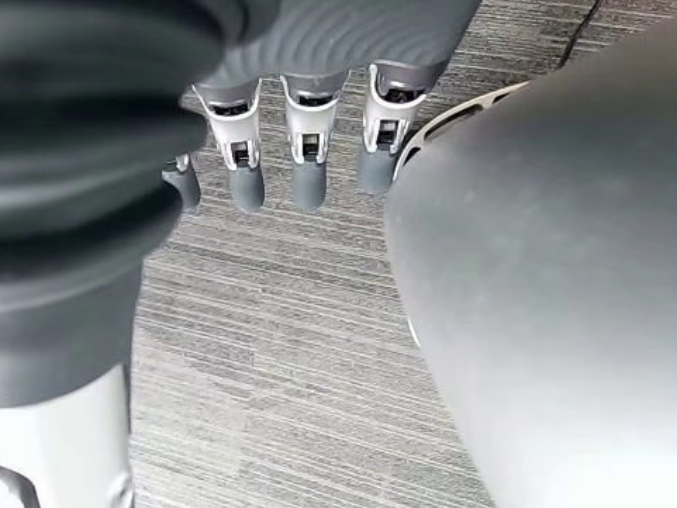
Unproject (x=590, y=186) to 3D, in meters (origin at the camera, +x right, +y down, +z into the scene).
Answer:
(0.041, -0.011, 0.080)

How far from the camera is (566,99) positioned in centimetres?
10.1

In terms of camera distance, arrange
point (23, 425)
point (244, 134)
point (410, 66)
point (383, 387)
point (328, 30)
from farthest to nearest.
point (383, 387)
point (244, 134)
point (410, 66)
point (328, 30)
point (23, 425)

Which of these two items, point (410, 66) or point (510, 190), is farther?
point (410, 66)

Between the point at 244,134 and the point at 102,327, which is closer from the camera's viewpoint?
the point at 102,327

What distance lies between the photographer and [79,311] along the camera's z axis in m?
0.057

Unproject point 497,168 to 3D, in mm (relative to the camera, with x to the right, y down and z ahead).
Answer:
(35, -19, 105)

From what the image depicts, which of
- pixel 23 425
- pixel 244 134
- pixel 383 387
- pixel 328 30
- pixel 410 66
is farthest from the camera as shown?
pixel 383 387

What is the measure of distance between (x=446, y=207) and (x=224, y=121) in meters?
0.092

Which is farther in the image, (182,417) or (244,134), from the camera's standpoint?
(182,417)

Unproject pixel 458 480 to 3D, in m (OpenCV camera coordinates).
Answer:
(0.204, 0.395, 0.819)

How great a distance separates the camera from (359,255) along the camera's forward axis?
708mm

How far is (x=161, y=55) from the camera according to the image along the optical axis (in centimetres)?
5.7

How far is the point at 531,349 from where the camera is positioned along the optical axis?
80 mm

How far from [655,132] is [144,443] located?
1.118m

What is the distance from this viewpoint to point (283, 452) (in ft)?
2.906

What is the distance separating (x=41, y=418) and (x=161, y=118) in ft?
0.153

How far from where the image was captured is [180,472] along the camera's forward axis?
3.195 feet

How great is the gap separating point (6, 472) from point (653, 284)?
9.4 cm

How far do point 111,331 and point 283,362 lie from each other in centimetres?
77.1

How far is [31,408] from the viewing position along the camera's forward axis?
0.056 m

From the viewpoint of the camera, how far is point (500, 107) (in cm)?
13.2

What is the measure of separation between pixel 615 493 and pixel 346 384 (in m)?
0.756
